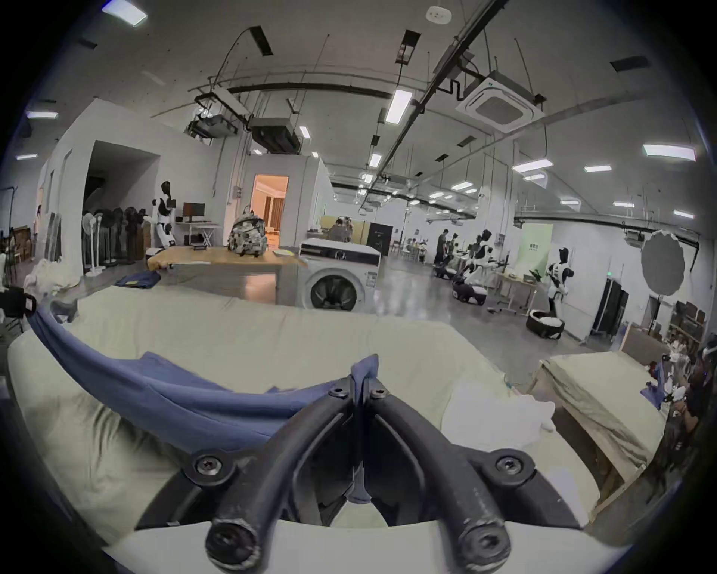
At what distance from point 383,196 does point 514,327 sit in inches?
257.95

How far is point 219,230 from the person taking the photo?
16.534ft

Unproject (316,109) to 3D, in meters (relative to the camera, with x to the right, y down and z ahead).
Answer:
(-1.433, -6.019, 5.472)

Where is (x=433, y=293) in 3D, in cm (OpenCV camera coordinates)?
(166.1, 13.1, 449.3)

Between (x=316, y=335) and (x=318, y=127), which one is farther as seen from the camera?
(x=318, y=127)

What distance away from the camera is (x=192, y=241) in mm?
4238

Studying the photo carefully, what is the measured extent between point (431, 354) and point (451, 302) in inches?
140.35

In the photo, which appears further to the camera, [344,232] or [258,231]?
[344,232]

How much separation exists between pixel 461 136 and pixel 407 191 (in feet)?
9.956

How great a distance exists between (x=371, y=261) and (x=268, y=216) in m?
6.232

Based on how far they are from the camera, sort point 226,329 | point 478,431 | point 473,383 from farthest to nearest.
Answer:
point 226,329 → point 473,383 → point 478,431

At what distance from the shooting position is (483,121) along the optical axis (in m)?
2.354

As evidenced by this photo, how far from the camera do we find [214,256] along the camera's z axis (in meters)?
1.122

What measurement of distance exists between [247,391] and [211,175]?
678.7 cm

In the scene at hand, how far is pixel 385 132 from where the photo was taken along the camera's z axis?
6739 mm

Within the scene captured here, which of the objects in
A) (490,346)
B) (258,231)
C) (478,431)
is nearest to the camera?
(478,431)

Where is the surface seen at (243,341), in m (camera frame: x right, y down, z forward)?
(-0.393, 0.186, 0.646)

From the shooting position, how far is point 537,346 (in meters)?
2.310

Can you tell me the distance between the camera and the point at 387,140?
727.6cm

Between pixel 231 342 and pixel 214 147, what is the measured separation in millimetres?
6895

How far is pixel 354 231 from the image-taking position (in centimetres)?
788.7

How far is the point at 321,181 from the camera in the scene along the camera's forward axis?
21.702 ft

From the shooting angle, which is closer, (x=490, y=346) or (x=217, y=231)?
(x=490, y=346)
